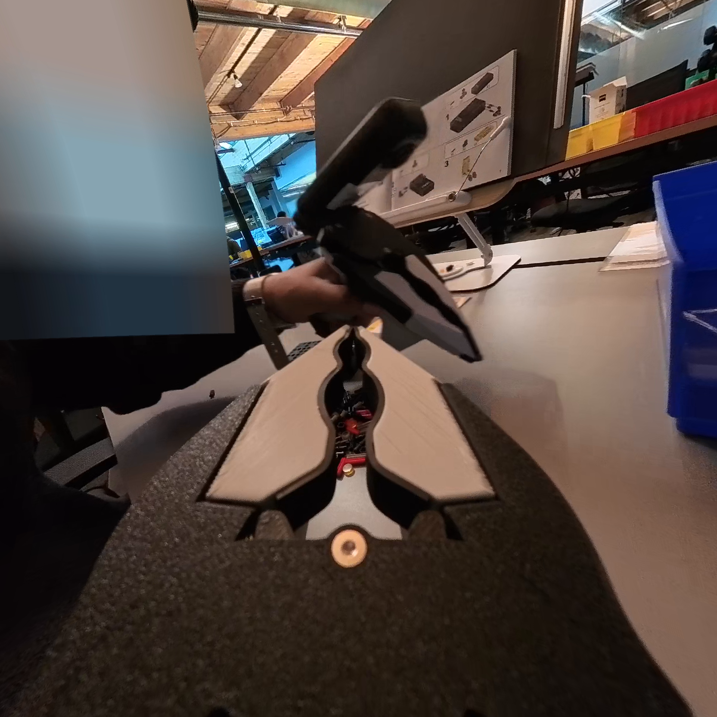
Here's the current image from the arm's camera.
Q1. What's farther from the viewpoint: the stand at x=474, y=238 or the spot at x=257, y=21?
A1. spot at x=257, y=21

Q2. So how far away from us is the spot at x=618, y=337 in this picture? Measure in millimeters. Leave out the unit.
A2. 267

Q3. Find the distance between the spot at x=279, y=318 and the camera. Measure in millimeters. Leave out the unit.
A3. 308

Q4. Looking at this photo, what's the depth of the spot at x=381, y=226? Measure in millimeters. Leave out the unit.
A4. 264

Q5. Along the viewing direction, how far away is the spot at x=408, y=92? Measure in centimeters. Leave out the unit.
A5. 43.8

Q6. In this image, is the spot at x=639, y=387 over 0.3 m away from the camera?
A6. No.

